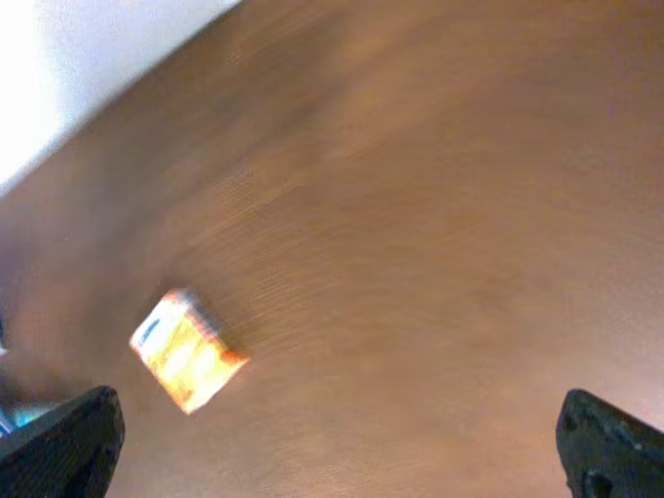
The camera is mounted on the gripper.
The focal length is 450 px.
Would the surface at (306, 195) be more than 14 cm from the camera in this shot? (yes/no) yes
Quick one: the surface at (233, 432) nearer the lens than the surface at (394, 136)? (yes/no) no
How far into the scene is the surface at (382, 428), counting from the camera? Close to 29.5 cm.
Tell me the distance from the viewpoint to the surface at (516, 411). The surface at (516, 411) sits about 26.5 cm away.
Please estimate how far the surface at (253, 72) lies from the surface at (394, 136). I'd say 12.0 cm.
